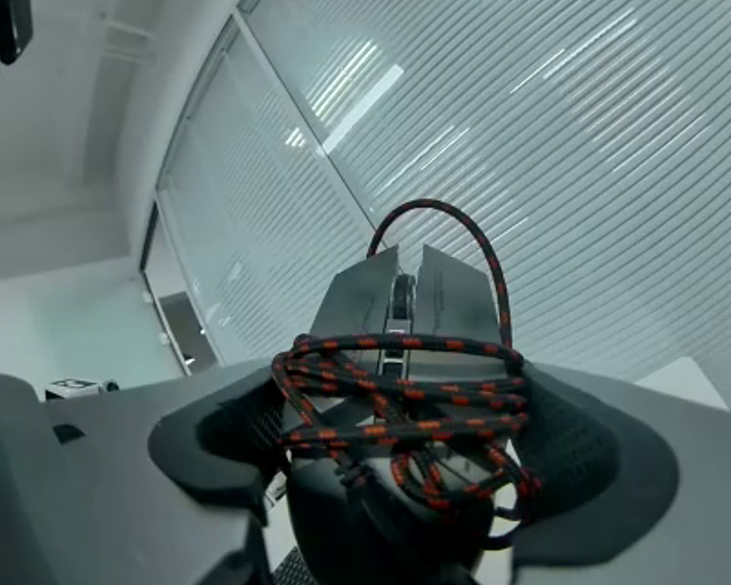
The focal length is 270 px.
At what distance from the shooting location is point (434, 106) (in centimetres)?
49.5

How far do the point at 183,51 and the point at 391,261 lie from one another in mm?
1750

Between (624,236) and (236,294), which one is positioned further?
(236,294)

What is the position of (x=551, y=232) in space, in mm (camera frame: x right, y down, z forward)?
(362, -103, 455)

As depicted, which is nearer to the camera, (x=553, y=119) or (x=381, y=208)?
(x=553, y=119)

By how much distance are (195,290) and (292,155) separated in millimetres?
1006

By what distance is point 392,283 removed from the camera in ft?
0.40

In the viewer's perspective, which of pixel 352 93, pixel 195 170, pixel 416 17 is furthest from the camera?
pixel 195 170

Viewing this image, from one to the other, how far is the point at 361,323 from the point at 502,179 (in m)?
0.51

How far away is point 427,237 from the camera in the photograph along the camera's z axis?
0.60 meters

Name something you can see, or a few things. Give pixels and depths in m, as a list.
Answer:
- black mouse (400, 307): 0.116 m

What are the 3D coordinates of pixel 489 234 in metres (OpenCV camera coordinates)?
(0.257, -0.114, 0.524)

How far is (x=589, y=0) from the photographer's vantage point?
232 millimetres

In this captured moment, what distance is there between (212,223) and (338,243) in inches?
28.50

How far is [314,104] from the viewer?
0.67 meters

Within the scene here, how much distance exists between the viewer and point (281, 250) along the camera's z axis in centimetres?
90.3

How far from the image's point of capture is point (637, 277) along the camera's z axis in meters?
0.39

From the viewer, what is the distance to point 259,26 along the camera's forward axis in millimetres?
698
